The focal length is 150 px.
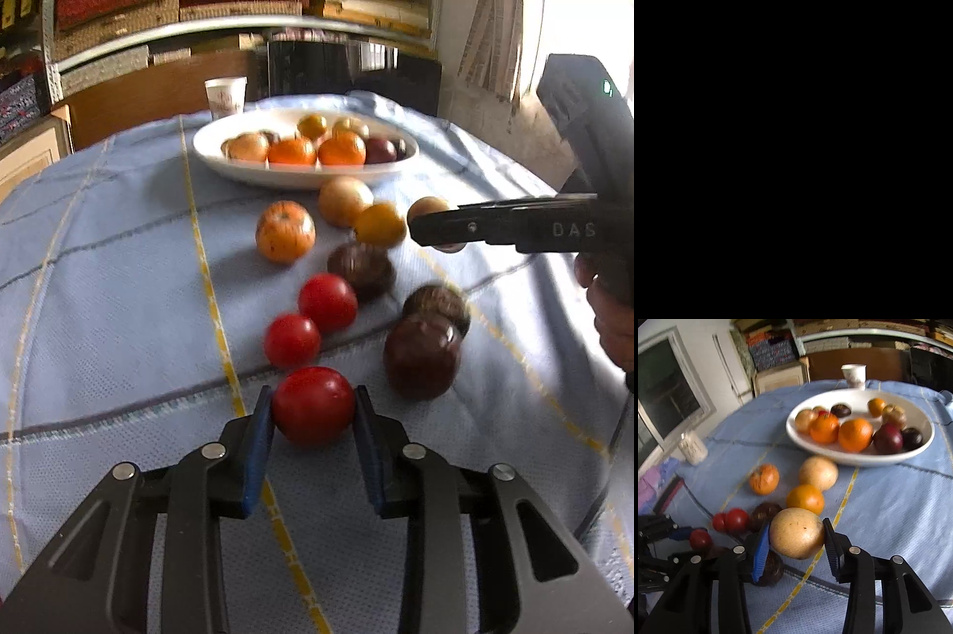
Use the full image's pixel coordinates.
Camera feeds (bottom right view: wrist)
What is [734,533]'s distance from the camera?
0.530ft

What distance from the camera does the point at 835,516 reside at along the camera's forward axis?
0.495 feet

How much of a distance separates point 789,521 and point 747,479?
15.1 cm

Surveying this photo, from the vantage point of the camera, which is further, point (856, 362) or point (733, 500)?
point (856, 362)

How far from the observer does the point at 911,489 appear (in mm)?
139

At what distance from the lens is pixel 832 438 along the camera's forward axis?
0.203 metres

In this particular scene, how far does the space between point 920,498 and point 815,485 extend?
0.421 ft

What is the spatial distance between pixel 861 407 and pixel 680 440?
0.453 metres

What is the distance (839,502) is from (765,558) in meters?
0.103

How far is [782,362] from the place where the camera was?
3.977ft

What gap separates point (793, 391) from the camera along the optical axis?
535mm

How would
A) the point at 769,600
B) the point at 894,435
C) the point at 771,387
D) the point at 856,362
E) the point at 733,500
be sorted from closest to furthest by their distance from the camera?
the point at 769,600 → the point at 894,435 → the point at 733,500 → the point at 856,362 → the point at 771,387

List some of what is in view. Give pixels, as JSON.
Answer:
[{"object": "bowl", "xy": [925, 442]}]

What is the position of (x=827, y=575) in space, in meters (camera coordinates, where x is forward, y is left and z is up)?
(0.111, -0.029, -0.089)

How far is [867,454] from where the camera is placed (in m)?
0.179

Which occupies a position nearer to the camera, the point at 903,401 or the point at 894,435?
the point at 894,435

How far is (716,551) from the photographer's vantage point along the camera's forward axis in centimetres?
12.6

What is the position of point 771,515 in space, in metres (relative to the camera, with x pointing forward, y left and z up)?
(0.150, 0.025, -0.040)
